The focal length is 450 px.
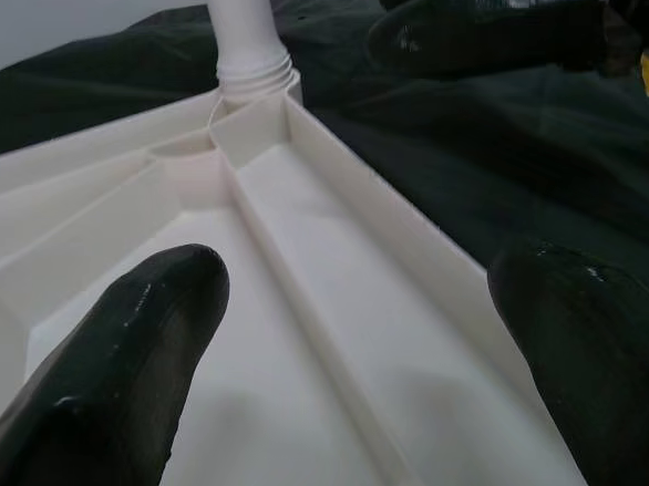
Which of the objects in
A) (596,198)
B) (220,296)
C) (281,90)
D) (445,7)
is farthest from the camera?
(281,90)

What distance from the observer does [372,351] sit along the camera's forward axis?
0.148 meters

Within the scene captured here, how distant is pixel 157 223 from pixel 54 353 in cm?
16.5

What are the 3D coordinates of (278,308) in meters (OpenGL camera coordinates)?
(-0.017, -0.024, -0.167)

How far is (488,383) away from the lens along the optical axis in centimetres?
13.3

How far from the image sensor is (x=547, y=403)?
0.077 metres

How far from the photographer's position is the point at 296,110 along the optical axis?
0.250 meters

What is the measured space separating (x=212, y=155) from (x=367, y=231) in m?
0.087

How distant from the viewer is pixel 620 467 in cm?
6.4

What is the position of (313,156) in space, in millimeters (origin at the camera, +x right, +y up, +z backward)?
(-6, 46, -241)

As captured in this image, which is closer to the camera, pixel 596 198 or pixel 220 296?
pixel 220 296

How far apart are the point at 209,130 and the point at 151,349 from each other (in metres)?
0.193

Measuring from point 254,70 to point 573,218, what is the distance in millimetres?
185

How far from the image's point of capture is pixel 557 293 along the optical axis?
0.245 feet

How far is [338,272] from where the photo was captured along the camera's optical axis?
178 millimetres

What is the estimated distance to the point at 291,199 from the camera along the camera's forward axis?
0.225 metres

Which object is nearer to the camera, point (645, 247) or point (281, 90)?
point (645, 247)

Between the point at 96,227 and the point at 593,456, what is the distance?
7.67 inches

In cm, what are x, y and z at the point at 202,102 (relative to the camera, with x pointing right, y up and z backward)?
(-7.1, 8.2, -26.2)

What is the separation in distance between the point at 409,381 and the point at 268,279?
0.230 feet

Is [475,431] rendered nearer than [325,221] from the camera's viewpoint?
Yes

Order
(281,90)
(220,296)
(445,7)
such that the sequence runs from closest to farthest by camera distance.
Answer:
(220,296)
(445,7)
(281,90)

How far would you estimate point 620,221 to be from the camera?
180 millimetres
